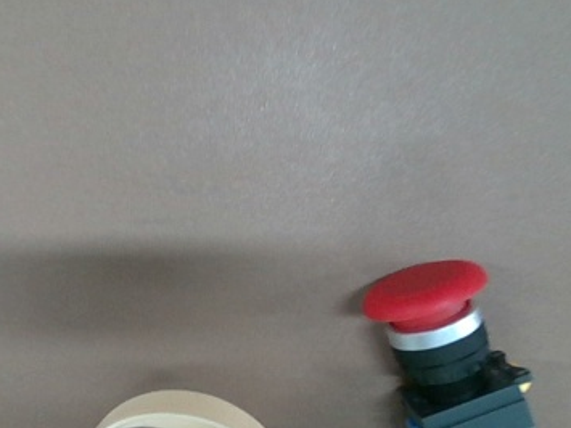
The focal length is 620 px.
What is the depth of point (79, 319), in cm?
21.7
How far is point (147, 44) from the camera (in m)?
0.20
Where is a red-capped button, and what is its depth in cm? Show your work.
Location: (425, 296)
Edges: (363, 309), (485, 285)
Apparent span = √((485 - 363)² + (309 - 285)²) = 124 px
True span ≈ 3.6 cm
Depth = focal length · true span / apparent span = 620 · 3.6 / 124 = 18.0 cm
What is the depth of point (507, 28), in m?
0.20
